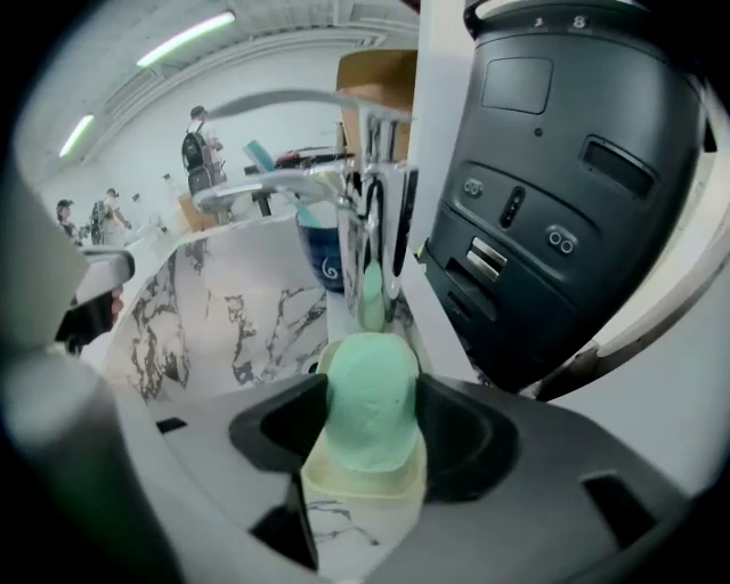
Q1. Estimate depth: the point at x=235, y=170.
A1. 2156 millimetres

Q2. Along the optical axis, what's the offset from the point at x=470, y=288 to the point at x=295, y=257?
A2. -135 millimetres

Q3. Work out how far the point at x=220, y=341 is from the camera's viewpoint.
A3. 279 millimetres

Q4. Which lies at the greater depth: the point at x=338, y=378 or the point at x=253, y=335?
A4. the point at x=253, y=335

